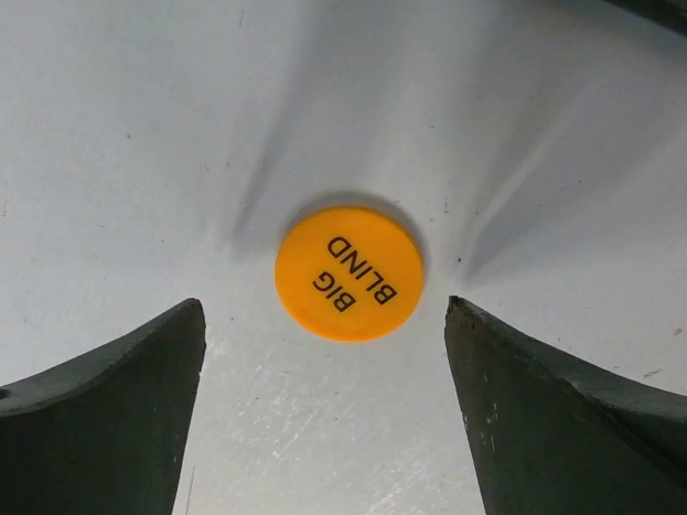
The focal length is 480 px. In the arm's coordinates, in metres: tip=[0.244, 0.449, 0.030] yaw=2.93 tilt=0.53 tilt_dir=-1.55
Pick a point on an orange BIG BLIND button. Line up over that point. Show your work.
Orange BIG BLIND button: at (350, 261)
Going straight down, the gripper lands at: (328, 293)
Offset right in the image ≈ 0.007 m
Offset up in the image ≈ 0.012 m
Image right, in the arm's axes = (cos(yaw), sin(yaw)) = (cos(2.93), sin(2.93)) = (-0.978, 0.210)
Image up, in the arm's axes = (-sin(yaw), cos(yaw)) = (-0.210, -0.978)
Move = offset right × image right + offset up × image up = 0.007 × (-0.978, 0.210) + 0.012 × (-0.210, -0.978) = (-0.009, -0.010) m
New position = tip + move = (0.244, 0.449) + (-0.009, -0.010) = (0.235, 0.439) m
Length of the move = √((-0.009)² + (-0.010)²) = 0.013 m
Lined up before the move (within 0.02 m)? 0.013 < 0.02, so yes
